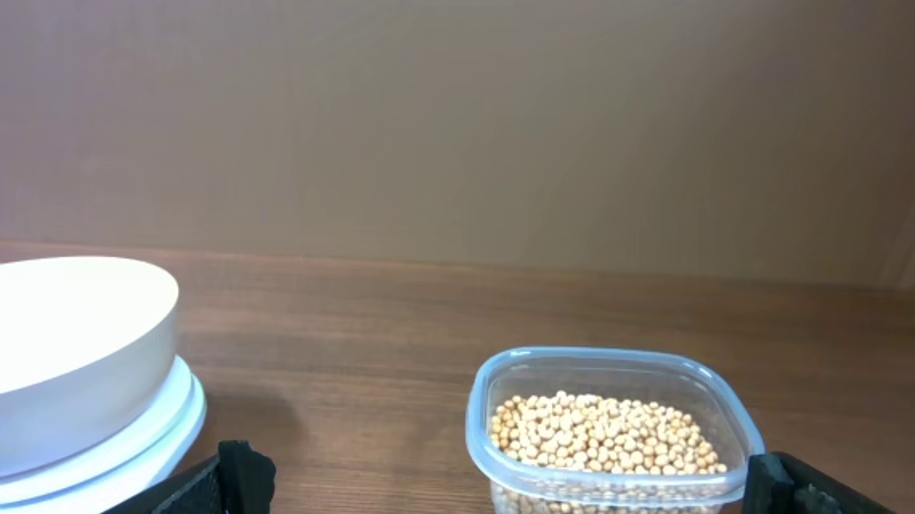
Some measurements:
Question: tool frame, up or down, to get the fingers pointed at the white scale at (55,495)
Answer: Move the gripper down.

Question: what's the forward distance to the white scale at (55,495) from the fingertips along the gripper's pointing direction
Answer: Something like 12.9 centimetres.

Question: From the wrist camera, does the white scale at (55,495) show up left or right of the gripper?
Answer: My answer: left.

